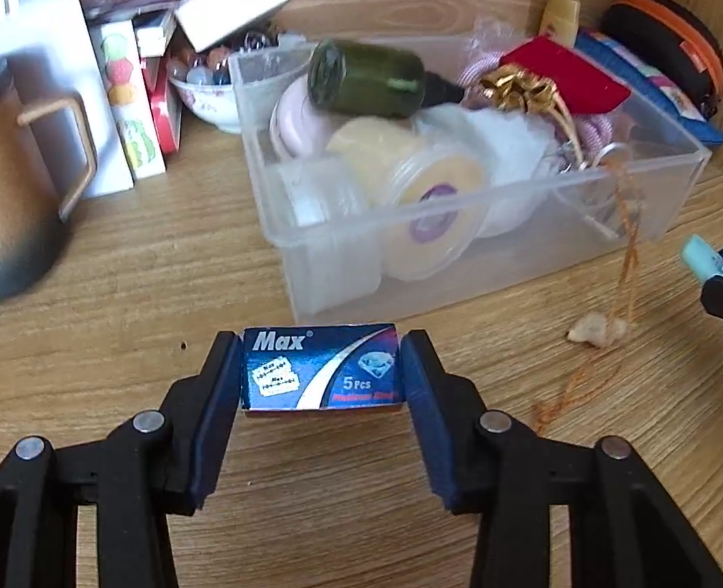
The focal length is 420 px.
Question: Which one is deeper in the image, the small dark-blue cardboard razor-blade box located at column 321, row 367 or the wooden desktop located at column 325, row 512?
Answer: the wooden desktop

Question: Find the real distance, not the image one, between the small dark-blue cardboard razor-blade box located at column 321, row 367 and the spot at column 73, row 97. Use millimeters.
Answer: 175 mm

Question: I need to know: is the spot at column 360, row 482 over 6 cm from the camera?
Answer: yes

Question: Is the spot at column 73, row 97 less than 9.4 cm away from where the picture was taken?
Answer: no

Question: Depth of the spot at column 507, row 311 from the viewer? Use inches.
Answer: 8.0 in

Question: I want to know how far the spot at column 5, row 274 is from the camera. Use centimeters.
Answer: 16.3 cm

